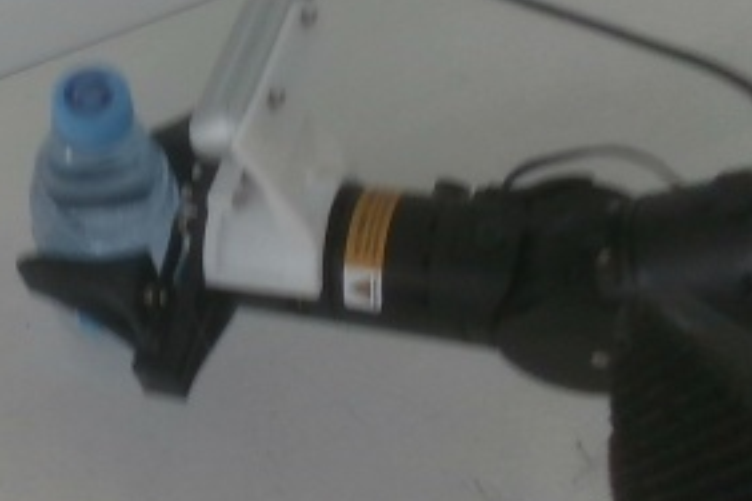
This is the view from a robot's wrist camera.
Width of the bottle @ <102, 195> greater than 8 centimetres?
No.
